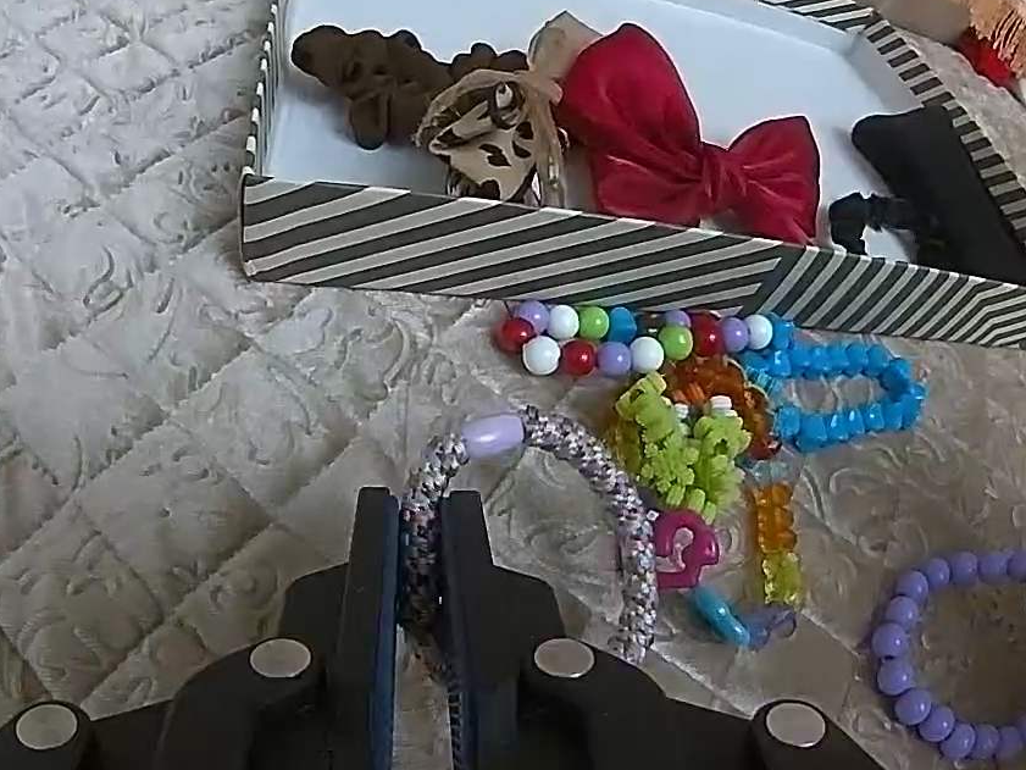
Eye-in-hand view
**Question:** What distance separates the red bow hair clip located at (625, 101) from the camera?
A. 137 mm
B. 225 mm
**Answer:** B

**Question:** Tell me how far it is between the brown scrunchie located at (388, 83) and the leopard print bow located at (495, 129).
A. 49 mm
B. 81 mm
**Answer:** A

